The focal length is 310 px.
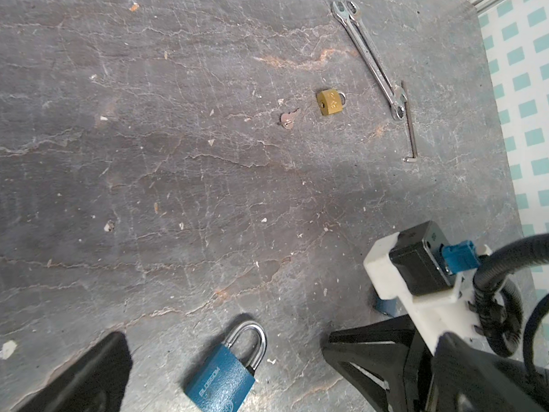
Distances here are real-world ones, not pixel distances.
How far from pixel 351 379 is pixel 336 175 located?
174mm

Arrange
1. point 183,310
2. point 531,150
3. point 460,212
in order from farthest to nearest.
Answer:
point 531,150 > point 460,212 > point 183,310

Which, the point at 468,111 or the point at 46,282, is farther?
the point at 468,111

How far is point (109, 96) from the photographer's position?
0.208 meters

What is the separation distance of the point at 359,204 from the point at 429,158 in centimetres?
17.9

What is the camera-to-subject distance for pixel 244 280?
0.248m

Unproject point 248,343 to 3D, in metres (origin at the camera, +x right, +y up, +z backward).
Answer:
(-0.019, -0.096, -0.243)

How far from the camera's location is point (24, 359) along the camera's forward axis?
0.171m

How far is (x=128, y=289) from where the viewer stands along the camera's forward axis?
7.95 inches

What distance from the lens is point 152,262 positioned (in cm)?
21.1

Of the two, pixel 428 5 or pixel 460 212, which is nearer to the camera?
pixel 460 212

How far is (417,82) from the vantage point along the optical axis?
1.493ft

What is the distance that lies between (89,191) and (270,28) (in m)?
0.224

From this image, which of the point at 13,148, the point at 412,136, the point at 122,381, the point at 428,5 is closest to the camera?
the point at 122,381

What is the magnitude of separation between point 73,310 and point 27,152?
0.298 ft

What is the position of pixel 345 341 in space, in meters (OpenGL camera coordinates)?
(0.060, -0.106, -0.267)

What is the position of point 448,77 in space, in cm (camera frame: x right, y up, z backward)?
(31.2, 21.5, -52.2)

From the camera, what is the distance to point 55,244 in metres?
0.183

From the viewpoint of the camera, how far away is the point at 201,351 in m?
0.223

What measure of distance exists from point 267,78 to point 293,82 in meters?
0.033

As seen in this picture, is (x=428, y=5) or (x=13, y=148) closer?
(x=13, y=148)

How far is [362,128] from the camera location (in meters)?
0.360

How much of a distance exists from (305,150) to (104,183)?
0.592 feet
